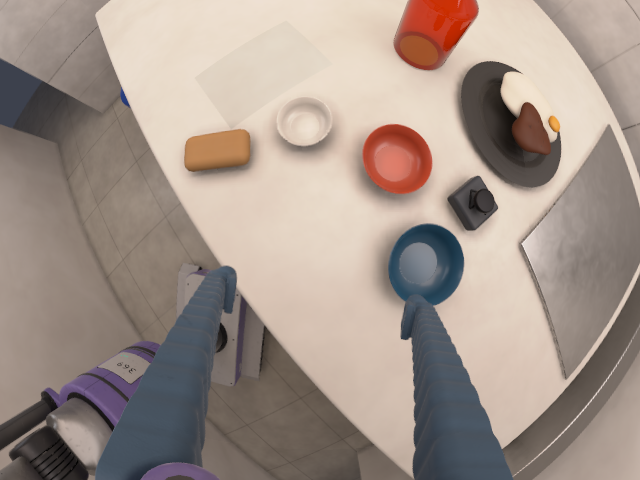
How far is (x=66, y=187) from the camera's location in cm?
136.0

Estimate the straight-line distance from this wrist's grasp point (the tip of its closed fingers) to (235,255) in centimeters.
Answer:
29.9

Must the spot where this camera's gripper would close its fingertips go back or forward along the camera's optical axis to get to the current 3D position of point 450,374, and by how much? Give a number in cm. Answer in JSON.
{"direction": "back", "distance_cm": 19.0}

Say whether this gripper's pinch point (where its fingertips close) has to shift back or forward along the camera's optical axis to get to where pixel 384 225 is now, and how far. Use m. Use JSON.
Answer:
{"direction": "forward", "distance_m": 0.236}

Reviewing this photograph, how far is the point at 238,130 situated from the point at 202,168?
0.11 meters

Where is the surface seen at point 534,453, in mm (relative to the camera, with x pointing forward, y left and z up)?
(469, -712, -708)

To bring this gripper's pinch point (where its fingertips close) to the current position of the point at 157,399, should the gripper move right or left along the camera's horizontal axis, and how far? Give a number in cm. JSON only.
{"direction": "left", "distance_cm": 4.8}

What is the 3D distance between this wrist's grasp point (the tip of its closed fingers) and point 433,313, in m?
0.12

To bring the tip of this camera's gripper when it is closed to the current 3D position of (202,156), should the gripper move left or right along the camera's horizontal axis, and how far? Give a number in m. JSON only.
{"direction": "left", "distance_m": 0.239}

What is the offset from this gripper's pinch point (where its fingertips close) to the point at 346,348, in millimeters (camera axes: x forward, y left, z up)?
(242, -57, -162)

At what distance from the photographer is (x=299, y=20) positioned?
52.1cm

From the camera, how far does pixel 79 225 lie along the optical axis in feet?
4.47

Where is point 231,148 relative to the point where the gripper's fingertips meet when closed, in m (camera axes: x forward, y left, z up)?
(0.195, 0.176, 0.252)

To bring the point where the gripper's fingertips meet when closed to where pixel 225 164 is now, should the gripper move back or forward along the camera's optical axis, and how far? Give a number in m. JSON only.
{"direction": "forward", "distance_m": 0.205}

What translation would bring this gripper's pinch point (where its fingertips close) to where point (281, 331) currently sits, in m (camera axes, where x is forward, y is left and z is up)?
(0.242, 0.081, -0.123)

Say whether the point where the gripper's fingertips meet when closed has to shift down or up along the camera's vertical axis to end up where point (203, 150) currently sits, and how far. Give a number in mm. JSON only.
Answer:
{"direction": "up", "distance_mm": 253}

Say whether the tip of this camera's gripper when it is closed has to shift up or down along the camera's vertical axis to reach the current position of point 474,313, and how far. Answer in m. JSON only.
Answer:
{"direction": "down", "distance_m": 0.101}

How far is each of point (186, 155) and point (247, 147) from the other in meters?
0.14

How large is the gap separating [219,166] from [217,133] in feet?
0.23

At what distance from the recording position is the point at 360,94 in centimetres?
52.5
